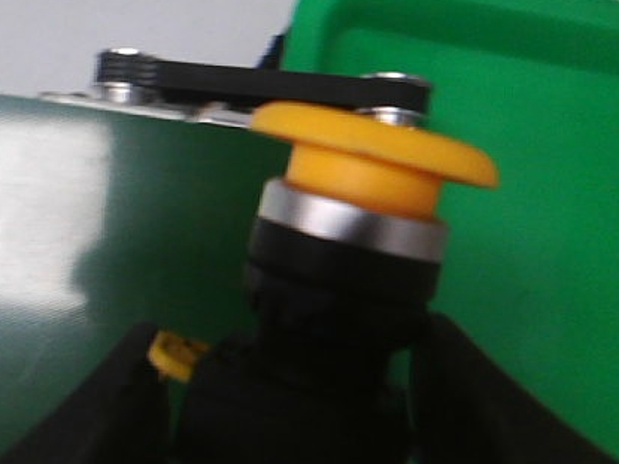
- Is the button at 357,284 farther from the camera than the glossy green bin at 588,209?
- No.
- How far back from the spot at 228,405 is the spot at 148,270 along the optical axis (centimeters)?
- About 12.9 cm.
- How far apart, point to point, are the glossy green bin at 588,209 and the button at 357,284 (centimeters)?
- About 27.0 cm.
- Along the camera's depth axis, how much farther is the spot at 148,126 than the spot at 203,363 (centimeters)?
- About 13.2 cm.
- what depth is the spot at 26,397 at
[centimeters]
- About 22.1 cm.
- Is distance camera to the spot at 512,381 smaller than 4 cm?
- No.
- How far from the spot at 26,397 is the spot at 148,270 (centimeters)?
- About 5.1 cm.
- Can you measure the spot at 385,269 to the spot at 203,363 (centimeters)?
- About 2.8 cm.
